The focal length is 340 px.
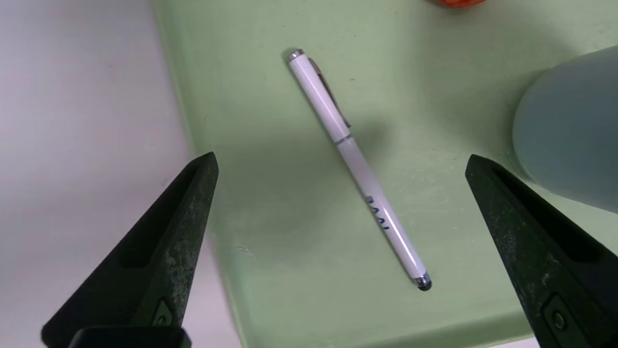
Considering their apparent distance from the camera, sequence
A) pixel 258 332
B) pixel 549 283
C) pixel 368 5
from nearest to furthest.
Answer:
1. pixel 549 283
2. pixel 368 5
3. pixel 258 332

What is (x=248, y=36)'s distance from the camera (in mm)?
163

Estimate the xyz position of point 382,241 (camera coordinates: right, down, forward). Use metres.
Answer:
(0.039, 0.036, 0.178)

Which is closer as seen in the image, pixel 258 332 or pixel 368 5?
pixel 368 5

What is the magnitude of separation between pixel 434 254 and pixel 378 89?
0.303 ft

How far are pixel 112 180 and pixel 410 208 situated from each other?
155mm

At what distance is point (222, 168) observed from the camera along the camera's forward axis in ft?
0.561

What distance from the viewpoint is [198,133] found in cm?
16.8

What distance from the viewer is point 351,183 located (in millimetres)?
173

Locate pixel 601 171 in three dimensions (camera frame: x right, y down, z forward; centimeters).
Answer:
(10.2, -0.1, 11.4)

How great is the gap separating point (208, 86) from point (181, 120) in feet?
0.074

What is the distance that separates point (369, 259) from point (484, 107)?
99mm

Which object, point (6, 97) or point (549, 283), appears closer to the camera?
point (549, 283)

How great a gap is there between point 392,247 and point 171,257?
0.126m

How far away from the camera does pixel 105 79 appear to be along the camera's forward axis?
0.548ft

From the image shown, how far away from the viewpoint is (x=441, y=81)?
0.167m

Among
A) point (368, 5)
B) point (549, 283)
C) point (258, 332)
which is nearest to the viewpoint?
point (549, 283)

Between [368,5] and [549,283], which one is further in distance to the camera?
[368,5]

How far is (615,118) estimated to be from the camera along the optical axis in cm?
10.5

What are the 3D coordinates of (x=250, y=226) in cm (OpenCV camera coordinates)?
(-3.0, 2.7, 17.5)

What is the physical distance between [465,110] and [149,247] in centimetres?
15.6

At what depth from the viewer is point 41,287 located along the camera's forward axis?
0.181 m

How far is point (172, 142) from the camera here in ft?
0.563
